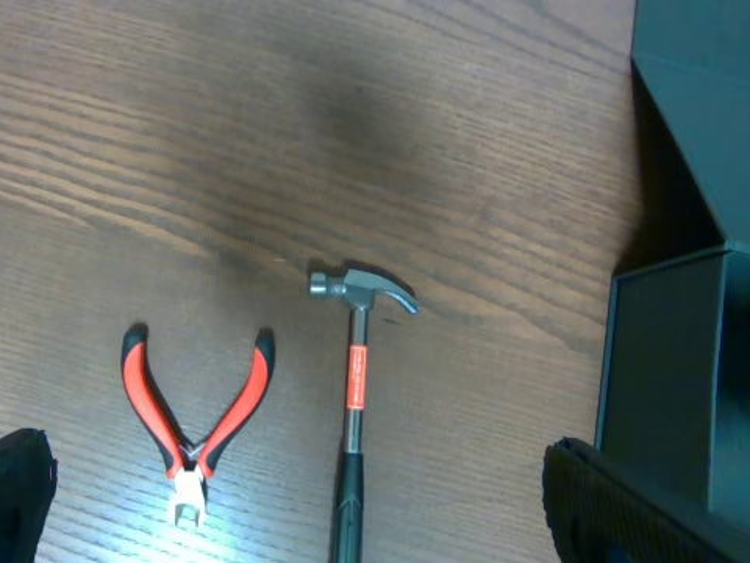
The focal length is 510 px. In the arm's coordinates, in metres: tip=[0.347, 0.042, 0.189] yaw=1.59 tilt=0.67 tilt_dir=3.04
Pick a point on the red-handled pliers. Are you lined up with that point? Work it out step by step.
Red-handled pliers: at (189, 459)
Where the gripper would land if lowered vertically: (263, 413)
Offset right in the picture ≈ -0.039 m
Offset up in the picture ≈ -0.024 m
Picture right, in the arm's axes = (cos(yaw), sin(yaw)) = (cos(1.59), sin(1.59)) = (-0.019, 1.000)
Picture up, in the arm's axes = (-sin(yaw), cos(yaw)) = (-1.000, -0.019)
Move = offset right · picture right + offset up · picture up = -0.039 · (-0.019, 1.000) + (-0.024) · (-1.000, -0.019) = (0.025, -0.039) m
Target = tip + move = (0.347, 0.042) + (0.025, -0.039) = (0.372, 0.003) m
Distance to move = √(0.025² + (-0.039)²) = 0.046 m
Lined up (within 0.02 m)? 0.046 ≥ 0.02, so no
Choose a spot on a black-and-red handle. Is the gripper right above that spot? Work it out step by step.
Black-and-red handle: at (255, 390)
Where the gripper would land if lowered vertically: (263, 413)
Offset right in the picture ≈ -0.005 m
Offset up in the picture ≈ 0.013 m
Picture right, in the arm's axes = (cos(yaw), sin(yaw)) = (cos(1.59), sin(1.59)) = (-0.019, 1.000)
Picture up, in the arm's axes = (-sin(yaw), cos(yaw)) = (-1.000, -0.019)
Move = offset right · picture right + offset up · picture up = -0.005 · (-0.019, 1.000) + 0.013 · (-1.000, -0.019) = (-0.013, -0.005) m
Target = tip + move = (0.347, 0.042) + (-0.013, -0.005) = (0.334, 0.037) m
Distance to move = √((-0.013)² + (-0.005)²) = 0.014 m
Lined up (within 0.02 m)? 0.014 < 0.02, so yes
